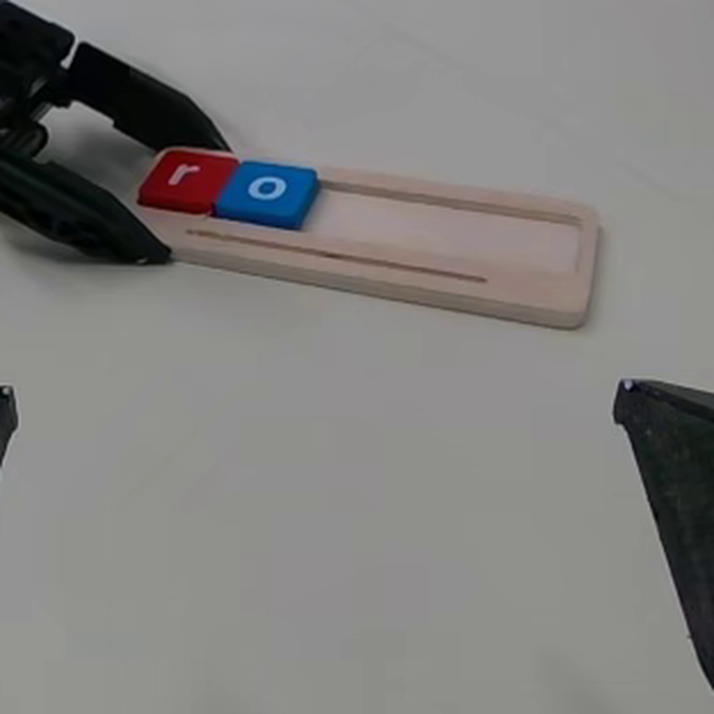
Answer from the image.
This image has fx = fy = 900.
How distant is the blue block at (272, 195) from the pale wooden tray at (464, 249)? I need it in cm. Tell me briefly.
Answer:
Close to 7.1cm.
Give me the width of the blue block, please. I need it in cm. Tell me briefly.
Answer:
Roughly 3.4cm.
